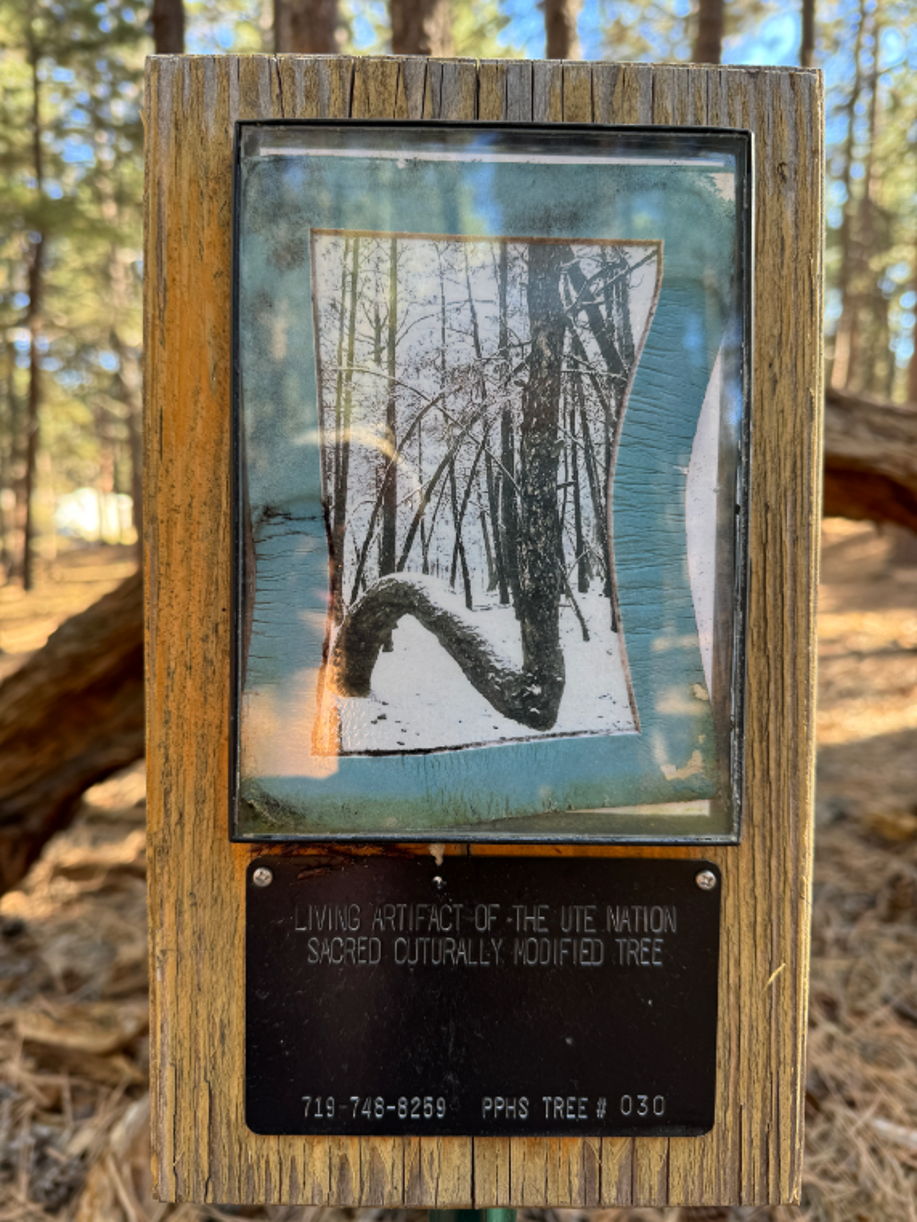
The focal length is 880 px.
true distance the photograph of snowy forest at pixel (471, 485) to the metal frame at pixel (742, 485) ... 7.2cm
camera-to-metal frame at pixel (742, 485) distance ... 23.3cm
sensor-to-weathered wood board at pixel (201, 651) distance ... 24.4cm
